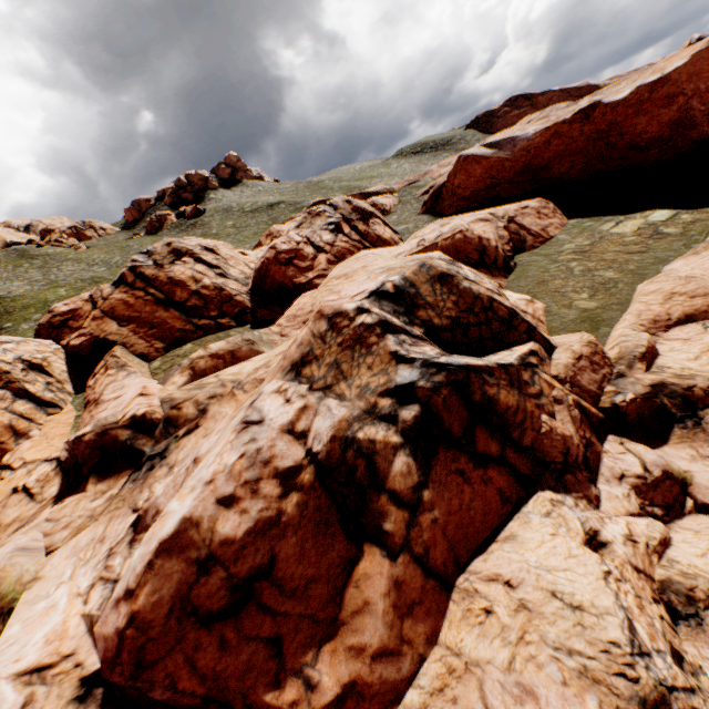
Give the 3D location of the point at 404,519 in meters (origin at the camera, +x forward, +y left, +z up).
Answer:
(7.75, -1.10, -3.60)

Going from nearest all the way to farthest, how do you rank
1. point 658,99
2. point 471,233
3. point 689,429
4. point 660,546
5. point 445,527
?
point 445,527 < point 660,546 < point 689,429 < point 471,233 < point 658,99

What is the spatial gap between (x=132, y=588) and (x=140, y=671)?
1.44 meters

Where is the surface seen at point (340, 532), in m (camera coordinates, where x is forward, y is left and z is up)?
(7.85, 0.31, -3.94)

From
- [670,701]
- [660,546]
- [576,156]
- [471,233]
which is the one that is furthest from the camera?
[576,156]

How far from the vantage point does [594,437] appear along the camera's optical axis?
10.7m

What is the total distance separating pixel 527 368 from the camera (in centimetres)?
1048

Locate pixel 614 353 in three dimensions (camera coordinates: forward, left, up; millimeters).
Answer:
(12656, -9275, 20)

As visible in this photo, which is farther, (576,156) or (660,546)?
(576,156)

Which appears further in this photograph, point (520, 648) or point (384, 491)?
point (384, 491)

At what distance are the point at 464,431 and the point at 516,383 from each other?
90.7 inches

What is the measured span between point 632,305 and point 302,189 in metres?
67.6

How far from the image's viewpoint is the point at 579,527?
8266 mm

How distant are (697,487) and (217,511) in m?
12.0

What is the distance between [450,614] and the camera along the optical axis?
23.7ft

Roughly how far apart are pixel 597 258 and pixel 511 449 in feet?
63.6

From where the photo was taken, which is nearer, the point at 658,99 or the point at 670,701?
the point at 670,701

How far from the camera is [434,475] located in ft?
27.2

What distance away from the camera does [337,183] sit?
7050 centimetres

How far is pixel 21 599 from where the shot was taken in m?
10.8

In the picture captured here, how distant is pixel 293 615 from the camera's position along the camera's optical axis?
24.0ft

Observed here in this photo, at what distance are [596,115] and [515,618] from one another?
39.1 metres

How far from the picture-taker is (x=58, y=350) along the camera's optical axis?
26031 mm
